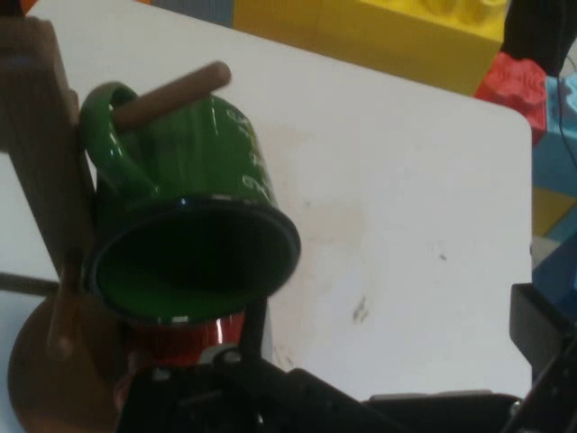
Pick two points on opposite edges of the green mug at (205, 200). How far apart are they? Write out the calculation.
Real span ≈ 7.0 cm
Opposite edges: (96, 204), (274, 199)
Apparent span = √((274 - 96)² + (204 - 199)²) = 178 px
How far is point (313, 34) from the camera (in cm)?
102.7
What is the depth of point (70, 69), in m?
0.61
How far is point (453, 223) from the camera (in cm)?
56.2
